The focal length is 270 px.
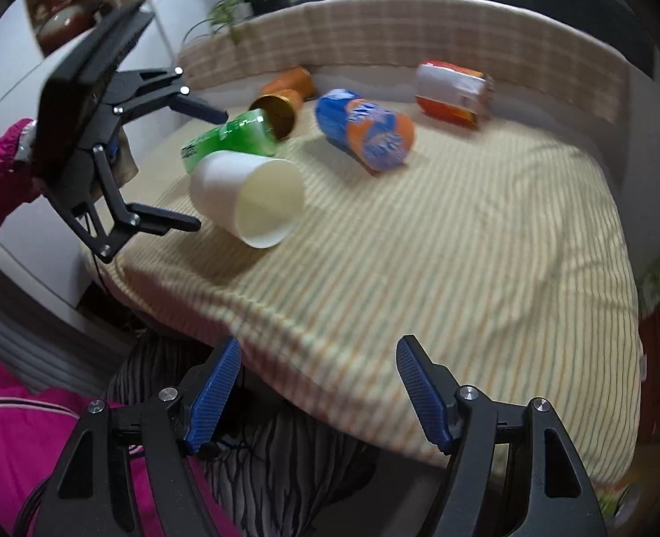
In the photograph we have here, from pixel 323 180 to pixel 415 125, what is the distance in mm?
164

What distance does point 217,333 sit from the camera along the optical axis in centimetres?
19.8

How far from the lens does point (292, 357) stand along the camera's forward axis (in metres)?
0.168

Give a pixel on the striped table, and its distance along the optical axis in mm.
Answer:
(456,261), 186 mm

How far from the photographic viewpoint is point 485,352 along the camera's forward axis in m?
0.143

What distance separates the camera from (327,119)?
27.0 centimetres

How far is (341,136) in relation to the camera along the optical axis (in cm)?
26.2

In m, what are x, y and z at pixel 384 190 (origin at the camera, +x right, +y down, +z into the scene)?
(0.051, -0.074, 0.244)

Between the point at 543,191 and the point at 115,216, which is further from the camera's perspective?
the point at 543,191

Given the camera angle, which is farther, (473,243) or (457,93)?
(457,93)

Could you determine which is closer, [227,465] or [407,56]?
[227,465]

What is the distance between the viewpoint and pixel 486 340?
14.6 centimetres

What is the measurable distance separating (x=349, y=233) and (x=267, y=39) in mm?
446

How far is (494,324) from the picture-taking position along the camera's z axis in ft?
0.493

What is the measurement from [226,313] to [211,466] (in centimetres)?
23.1

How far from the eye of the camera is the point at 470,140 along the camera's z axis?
27.3 cm

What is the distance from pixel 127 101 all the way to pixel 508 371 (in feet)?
1.047

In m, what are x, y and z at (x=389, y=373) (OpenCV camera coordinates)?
(0.036, 0.062, 0.150)

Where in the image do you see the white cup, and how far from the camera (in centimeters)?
[246,195], 18.1 centimeters
